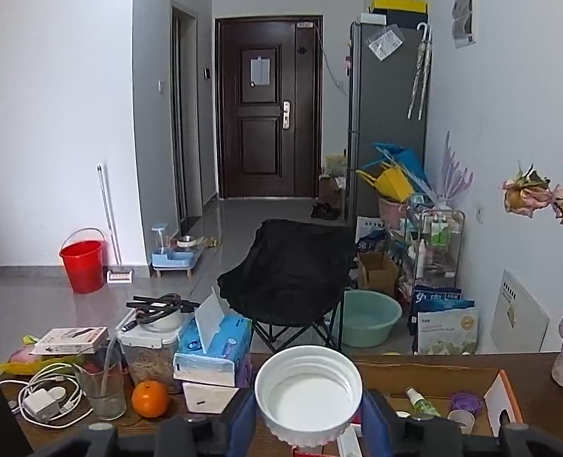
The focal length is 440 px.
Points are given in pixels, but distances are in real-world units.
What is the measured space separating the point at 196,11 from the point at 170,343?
161.91 inches

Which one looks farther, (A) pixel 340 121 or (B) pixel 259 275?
(A) pixel 340 121

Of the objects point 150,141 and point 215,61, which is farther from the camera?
point 215,61

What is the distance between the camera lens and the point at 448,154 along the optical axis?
2518 mm

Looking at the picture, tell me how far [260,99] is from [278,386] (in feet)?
15.985

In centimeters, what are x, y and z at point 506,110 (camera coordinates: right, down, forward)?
(94.6, -54.1, 165.1)

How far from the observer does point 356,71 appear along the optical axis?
117.59 inches

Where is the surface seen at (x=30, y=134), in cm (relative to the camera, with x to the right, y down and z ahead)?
(-182.1, -74.1, 275.1)

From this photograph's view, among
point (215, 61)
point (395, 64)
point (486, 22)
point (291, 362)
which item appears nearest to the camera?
point (291, 362)

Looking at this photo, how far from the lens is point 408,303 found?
7.566ft

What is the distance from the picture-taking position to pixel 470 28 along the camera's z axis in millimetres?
1989

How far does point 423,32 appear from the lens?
283.0cm

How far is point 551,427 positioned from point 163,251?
285.0 centimetres

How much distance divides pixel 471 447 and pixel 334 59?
4.887 meters

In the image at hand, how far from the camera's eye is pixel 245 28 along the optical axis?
4525 millimetres

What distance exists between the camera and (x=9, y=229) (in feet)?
9.868

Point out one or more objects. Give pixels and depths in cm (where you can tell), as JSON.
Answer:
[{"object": "tissue pack", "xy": [214, 350], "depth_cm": 64.8}, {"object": "white lid", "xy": [308, 396], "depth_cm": 14.5}, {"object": "small green bottle", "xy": [420, 400], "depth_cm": 64.8}, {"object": "glass", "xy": [103, 391]}, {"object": "white charger", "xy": [42, 403], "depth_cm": 63.3}]

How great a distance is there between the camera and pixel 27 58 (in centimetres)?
257.1
